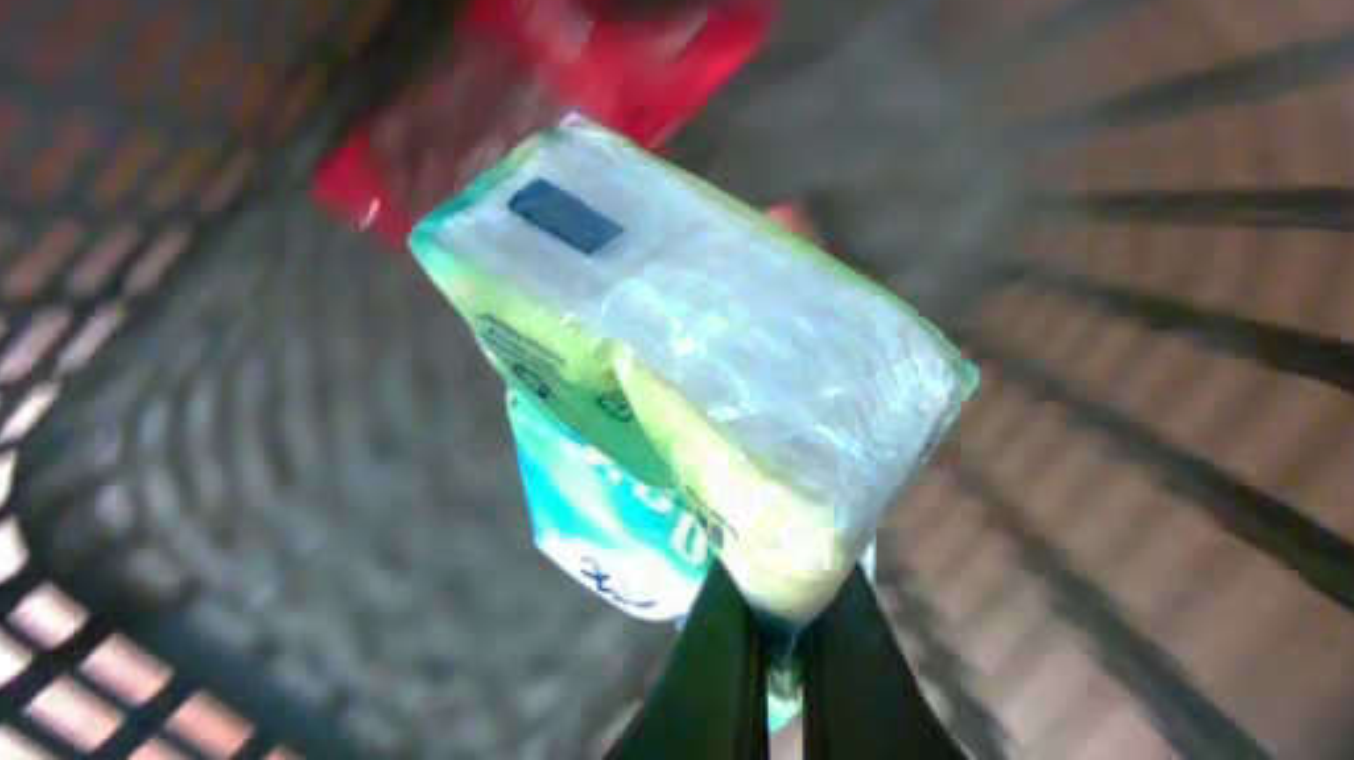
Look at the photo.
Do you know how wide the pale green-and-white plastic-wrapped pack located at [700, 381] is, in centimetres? Around 3.2 centimetres across.
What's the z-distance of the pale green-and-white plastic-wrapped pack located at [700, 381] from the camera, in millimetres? The camera is 79 millimetres from the pale green-and-white plastic-wrapped pack located at [700, 381].
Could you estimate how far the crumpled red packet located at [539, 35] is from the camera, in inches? Looks like 10.3 inches.
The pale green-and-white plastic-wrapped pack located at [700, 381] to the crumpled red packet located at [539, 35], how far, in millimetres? Around 213 millimetres, point to point.
